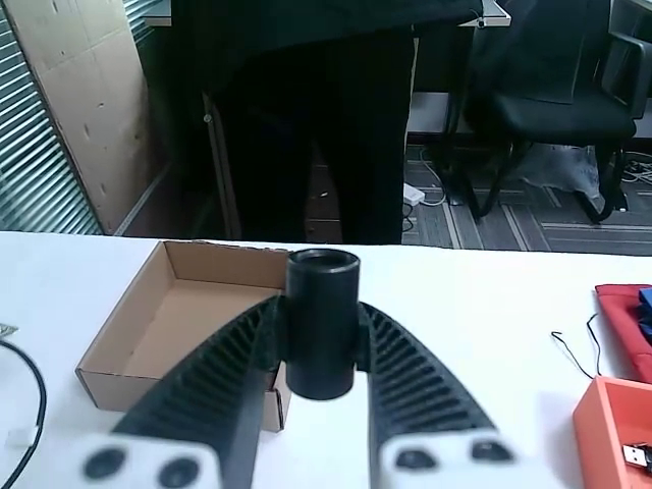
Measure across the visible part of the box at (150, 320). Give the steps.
Physical span: about 17.0 cm
Opposite edges: (78, 376), (244, 249)
Apparent span = sqrt((244 - 78)^2 + (376 - 249)^2) = 209 px
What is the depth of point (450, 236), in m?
1.52
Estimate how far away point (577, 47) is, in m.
1.50
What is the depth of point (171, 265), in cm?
45.5
